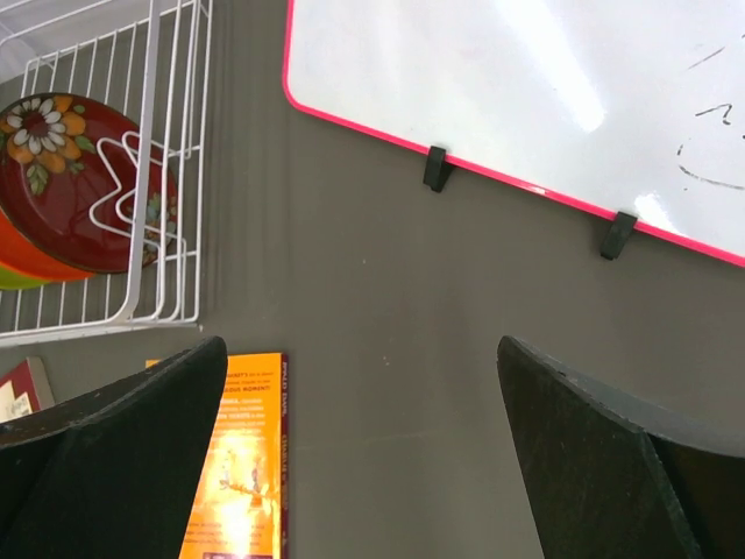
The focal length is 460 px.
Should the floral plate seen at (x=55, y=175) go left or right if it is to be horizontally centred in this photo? right
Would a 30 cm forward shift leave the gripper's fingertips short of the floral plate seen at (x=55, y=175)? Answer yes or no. no
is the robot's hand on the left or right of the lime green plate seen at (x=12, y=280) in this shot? right
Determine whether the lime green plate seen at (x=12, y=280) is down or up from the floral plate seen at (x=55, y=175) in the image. down
